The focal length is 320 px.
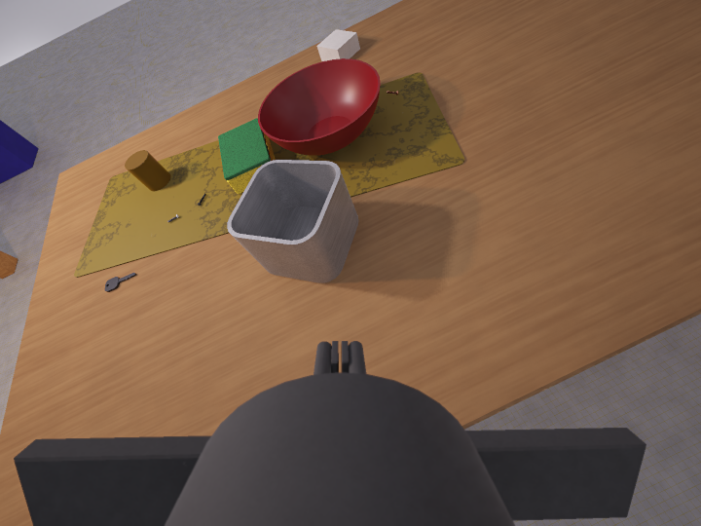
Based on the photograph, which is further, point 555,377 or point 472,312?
point 472,312

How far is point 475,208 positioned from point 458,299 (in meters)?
0.111

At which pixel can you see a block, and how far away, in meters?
(339, 46), 0.558 meters

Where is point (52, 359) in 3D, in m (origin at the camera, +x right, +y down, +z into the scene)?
(-0.375, 0.122, 0.405)

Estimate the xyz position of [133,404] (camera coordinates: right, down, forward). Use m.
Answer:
(-0.231, 0.151, 0.344)

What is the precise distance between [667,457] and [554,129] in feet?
2.405

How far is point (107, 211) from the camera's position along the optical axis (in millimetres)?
533

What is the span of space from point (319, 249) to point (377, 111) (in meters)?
0.284

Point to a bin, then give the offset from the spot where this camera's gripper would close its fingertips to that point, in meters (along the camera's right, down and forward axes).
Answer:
(292, 215), offset (-0.071, -0.098, 0.294)

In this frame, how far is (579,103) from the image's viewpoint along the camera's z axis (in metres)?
0.393

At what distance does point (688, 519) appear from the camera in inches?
23.78

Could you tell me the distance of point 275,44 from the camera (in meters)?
2.055

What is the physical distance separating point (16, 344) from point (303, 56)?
1599mm

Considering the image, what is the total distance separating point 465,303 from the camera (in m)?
0.307

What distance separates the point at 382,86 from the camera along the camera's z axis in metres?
0.511

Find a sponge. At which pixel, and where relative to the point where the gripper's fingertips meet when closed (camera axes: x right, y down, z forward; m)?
(243, 153), offset (-0.147, -0.192, 0.335)

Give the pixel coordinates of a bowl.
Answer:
(321, 106)

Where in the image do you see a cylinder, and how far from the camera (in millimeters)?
(148, 170), 498 millimeters

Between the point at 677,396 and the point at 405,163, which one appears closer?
the point at 405,163

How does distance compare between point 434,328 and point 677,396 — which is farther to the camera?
point 677,396

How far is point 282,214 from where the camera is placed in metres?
0.411

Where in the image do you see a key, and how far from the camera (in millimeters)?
(116, 281), 441 millimeters

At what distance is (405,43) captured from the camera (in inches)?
22.03
